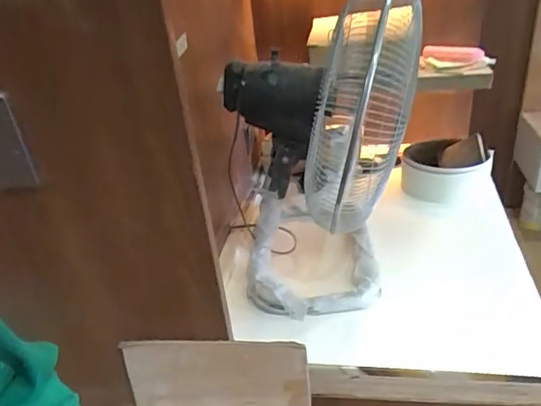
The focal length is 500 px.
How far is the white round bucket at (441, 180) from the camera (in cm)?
129.1
